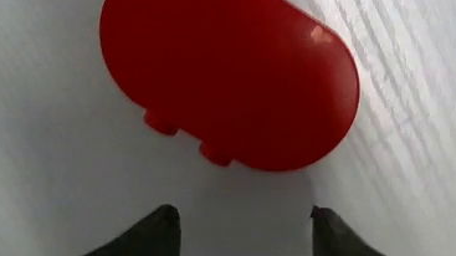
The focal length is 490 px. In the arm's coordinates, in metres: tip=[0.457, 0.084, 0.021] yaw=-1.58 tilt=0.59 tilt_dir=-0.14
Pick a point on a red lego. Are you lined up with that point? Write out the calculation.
Red lego: pixel (228, 96)
Where the gripper would land: (243, 208)
Offset right in the image ≈ -0.004 m
Offset up in the image ≈ 0.038 m
Image right, in the arm's axes = (cos(yaw), sin(yaw)) = (cos(-1.58), sin(-1.58)) = (-0.009, -1.000)
Image up, in the arm's axes = (-sin(yaw), cos(yaw)) = (1.000, -0.009)
Move = offset right * image right + offset up * image up = -0.004 * (-0.009, -1.000) + 0.038 * (1.000, -0.009) = (0.038, 0.004) m
Target = tip + move = (0.457, 0.084) + (0.038, 0.004) = (0.495, 0.088) m
Distance to move = sqrt(0.038^2 + 0.004^2) = 0.038 m
Lined up (within 0.02 m)? 0.038 >= 0.02, so no
